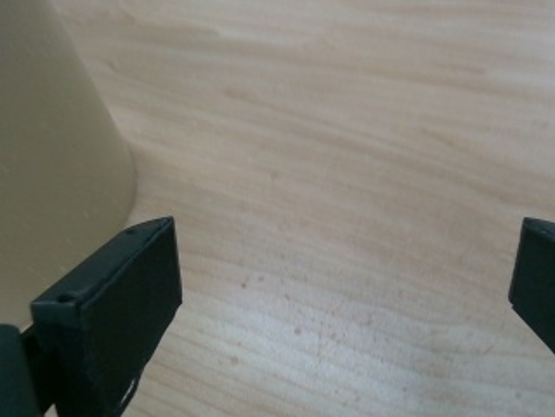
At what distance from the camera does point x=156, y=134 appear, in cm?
Roughly 21.9 cm.
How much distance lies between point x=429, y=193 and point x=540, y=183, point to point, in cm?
Roughly 5.3 cm.
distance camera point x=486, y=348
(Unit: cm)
Roughly 13.4 cm.
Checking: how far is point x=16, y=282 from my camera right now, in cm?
Roughly 14.9 cm.
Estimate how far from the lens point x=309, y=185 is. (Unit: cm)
Roughly 18.5 cm.
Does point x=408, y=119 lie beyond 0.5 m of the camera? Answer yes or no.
No.
